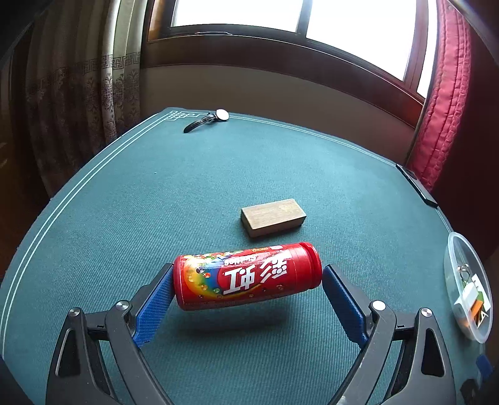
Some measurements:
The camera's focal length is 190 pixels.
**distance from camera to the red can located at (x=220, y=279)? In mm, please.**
97

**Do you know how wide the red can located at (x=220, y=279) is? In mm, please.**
31

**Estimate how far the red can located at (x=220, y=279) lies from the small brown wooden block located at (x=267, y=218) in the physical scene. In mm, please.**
90

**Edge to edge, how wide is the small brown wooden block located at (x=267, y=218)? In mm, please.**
29

